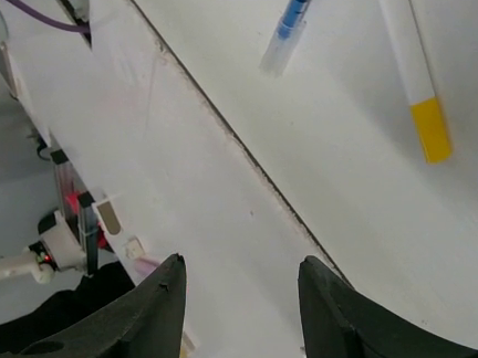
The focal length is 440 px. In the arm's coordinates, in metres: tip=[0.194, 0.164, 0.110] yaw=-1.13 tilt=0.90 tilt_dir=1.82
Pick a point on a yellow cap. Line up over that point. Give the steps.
Yellow cap: at (427, 115)
Going straight down, the gripper lands at: (436, 143)
Gap right in the image ≈ -0.009 m
Gap up in the image ≈ 0.011 m
Image right, in the arm's axes = (cos(yaw), sin(yaw)) = (cos(-1.13), sin(-1.13)) = (0.427, -0.904)
Image up, in the arm's axes = (-sin(yaw), cos(yaw)) = (0.904, 0.427)
Move = gap right · image right + gap up · image up = -0.009 · (0.427, -0.904) + 0.011 · (0.904, 0.427) = (0.006, 0.013) m
Goal = tip + move = (0.194, 0.164) + (0.006, 0.013) = (0.200, 0.177) m
Distance to move = √(0.006² + 0.013²) = 0.014 m
Lined up before moving (within 0.02 m)? 0.014 < 0.02, so yes
